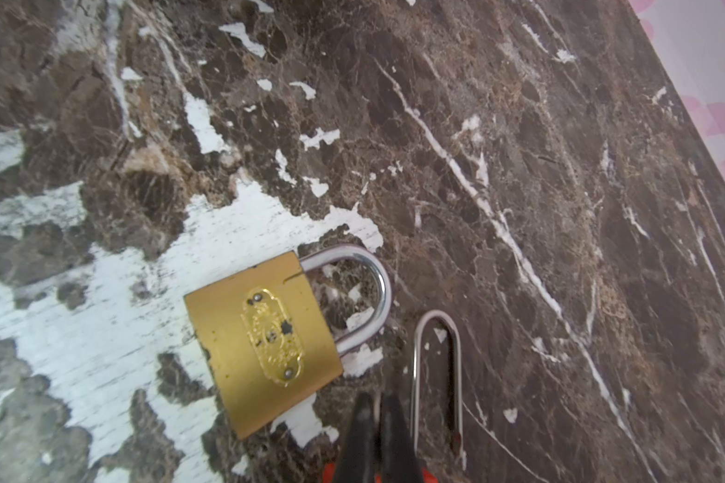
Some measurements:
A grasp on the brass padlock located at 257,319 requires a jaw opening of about 5 cm.
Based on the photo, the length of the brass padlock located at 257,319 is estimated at 7 cm.
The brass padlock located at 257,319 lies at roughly 11 cm from the camera.
